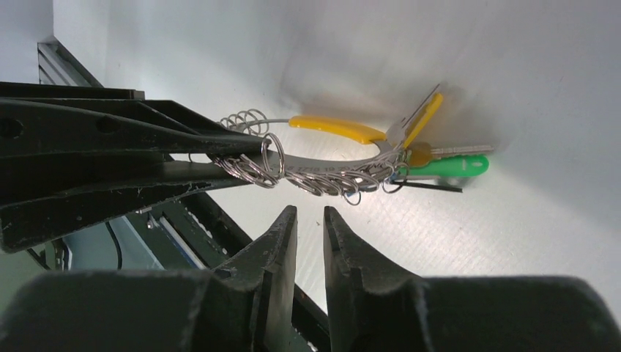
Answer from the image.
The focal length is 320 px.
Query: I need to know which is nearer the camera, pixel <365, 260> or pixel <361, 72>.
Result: pixel <365, 260>
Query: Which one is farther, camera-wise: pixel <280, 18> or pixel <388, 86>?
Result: pixel <280, 18>
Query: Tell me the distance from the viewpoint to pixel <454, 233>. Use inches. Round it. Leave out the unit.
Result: 8
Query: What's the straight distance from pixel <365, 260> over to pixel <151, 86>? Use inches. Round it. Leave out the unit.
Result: 15
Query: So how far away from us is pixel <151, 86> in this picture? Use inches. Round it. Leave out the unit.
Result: 15
